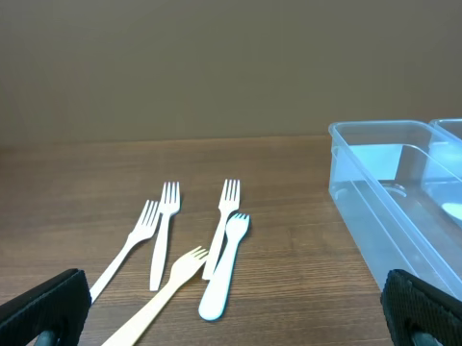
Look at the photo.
What lateral correction lines the TCP up with the white plastic fork at (142,234) in cm?
Answer: Left: 11.5 cm
Given the gripper's current pointing direction, how far ahead of the fingertips is the white plastic fork at (142,234) in cm?
Answer: 23.5 cm
